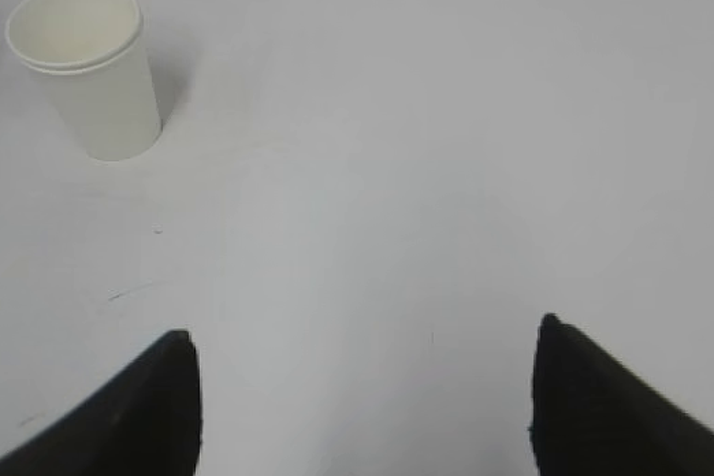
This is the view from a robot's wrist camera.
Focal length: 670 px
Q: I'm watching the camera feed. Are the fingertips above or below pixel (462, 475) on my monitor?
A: above
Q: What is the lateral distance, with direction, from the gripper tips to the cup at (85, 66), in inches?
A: 5.6 in to the left
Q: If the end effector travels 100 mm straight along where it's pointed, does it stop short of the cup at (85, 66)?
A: yep
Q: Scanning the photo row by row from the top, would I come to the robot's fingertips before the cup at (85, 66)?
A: nope
